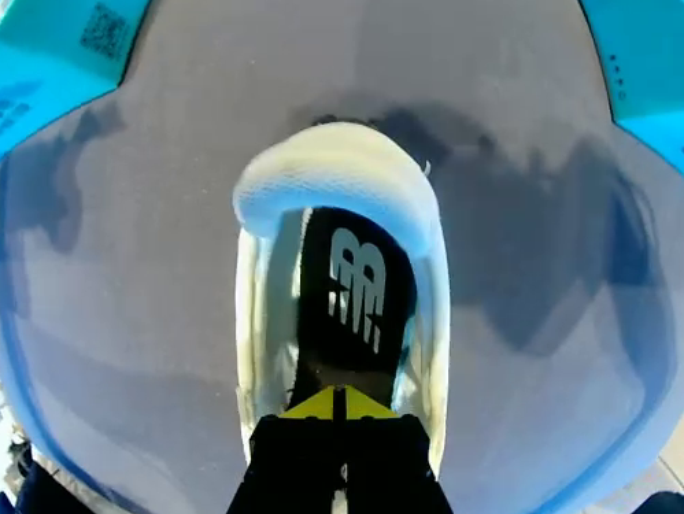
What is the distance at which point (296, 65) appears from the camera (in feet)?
0.494

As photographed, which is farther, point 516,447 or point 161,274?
point 516,447

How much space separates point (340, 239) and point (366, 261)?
1.5 cm

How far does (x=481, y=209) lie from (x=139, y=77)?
26.7 centimetres

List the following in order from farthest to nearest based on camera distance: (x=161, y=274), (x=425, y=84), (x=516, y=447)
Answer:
1. (x=516, y=447)
2. (x=161, y=274)
3. (x=425, y=84)

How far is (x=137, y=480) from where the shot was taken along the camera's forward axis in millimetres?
233

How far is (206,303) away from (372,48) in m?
0.199

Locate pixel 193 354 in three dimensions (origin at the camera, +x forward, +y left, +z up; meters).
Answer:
(0.186, 0.111, -0.071)

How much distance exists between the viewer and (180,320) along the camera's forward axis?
18.1 centimetres

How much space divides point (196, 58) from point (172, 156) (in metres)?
0.075

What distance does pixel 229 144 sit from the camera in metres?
0.160

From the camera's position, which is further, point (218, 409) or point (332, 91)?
point (218, 409)

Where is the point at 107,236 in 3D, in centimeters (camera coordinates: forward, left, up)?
(17.1, 18.3, 2.1)

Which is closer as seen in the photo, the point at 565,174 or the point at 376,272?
the point at 376,272

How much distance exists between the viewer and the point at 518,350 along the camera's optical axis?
180 mm

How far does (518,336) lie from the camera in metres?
0.178

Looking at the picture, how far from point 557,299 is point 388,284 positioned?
0.153 metres

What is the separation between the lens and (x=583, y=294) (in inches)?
6.75

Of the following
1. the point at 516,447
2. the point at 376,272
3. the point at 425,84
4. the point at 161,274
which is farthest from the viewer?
the point at 516,447

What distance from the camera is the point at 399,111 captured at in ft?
0.509

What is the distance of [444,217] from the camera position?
16.5 centimetres

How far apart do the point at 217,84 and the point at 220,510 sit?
44.1cm

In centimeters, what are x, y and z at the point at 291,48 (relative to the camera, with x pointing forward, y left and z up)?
(14.8, 3.2, 13.5)
